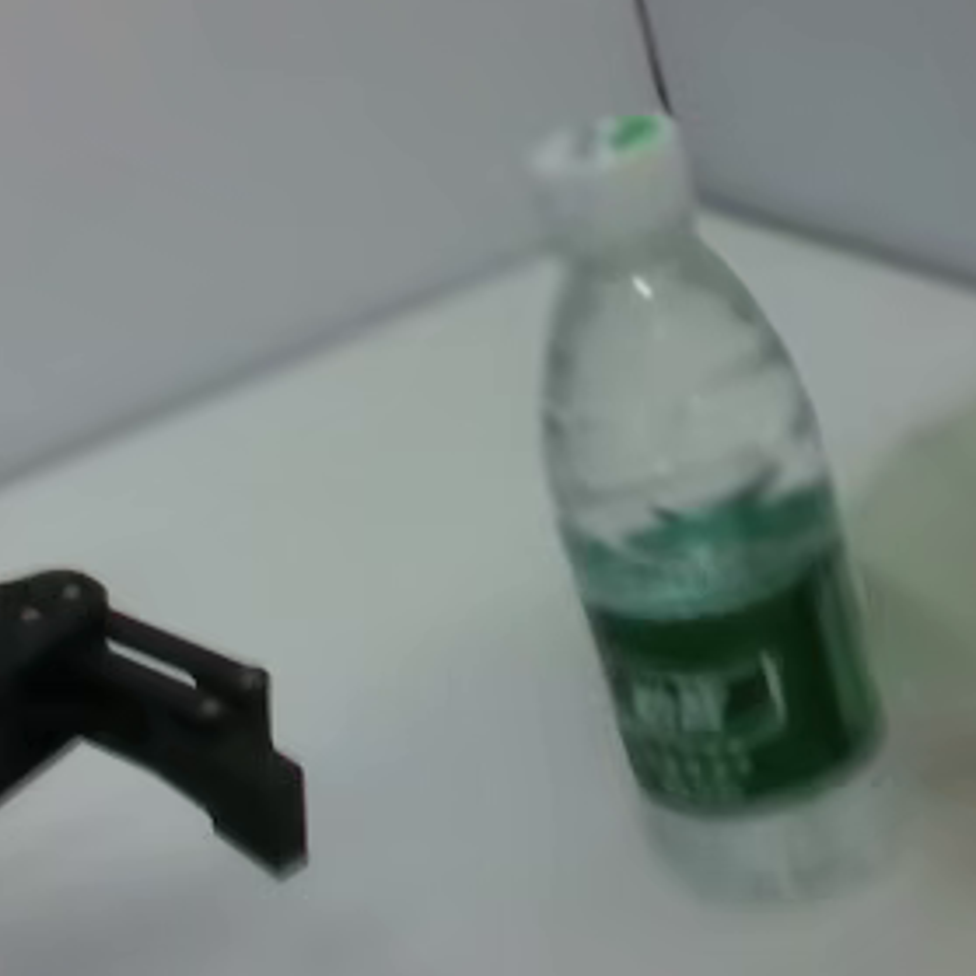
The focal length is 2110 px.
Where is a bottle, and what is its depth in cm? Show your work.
Position in the image: (690, 481)
Edges: (599, 122), (793, 896)
Size in the image = √((793 - 599)² + (896 - 122)²) = 798 px
Physical size ≈ 17.7 cm
Depth = focal length · physical size / size in the image = 2110 · 17.7 / 798 = 46.8 cm
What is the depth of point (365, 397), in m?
0.830
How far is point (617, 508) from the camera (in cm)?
43.4
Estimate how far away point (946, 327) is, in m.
0.738
